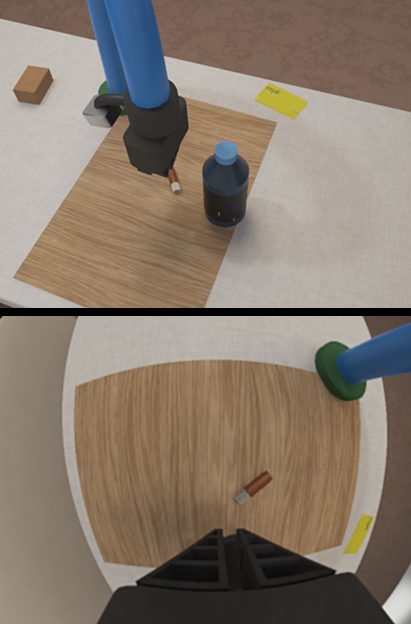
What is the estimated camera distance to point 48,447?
1.133 feet

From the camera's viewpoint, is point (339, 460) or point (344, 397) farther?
point (339, 460)

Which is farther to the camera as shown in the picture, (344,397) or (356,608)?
(344,397)

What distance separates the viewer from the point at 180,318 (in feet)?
0.510

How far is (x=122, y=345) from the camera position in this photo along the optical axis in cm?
16.2

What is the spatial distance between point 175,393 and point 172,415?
0.083 feet

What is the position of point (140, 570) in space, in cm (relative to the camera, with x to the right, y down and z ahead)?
(-10.6, 15.4, 21.9)

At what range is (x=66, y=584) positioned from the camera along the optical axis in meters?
0.306

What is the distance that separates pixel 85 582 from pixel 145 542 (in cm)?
47.5

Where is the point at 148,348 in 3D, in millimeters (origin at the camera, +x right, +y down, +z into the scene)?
(-73, -149, 164)

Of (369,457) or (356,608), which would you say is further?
(369,457)

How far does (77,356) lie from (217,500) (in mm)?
292

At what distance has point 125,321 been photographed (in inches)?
6.06

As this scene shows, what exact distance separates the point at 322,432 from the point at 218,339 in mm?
173

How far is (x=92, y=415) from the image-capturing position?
177 millimetres

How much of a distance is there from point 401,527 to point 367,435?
8.739ft

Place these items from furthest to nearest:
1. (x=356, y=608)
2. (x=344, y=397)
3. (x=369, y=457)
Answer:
(x=369, y=457)
(x=344, y=397)
(x=356, y=608)

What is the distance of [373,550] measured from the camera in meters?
1.095

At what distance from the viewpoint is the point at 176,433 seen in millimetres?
181

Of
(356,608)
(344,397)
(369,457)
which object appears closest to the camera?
(356,608)

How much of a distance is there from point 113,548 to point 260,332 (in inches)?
14.19

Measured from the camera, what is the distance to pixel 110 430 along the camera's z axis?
181 mm

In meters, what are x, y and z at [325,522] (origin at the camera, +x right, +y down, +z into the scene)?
(0.180, 0.076, 0.200)
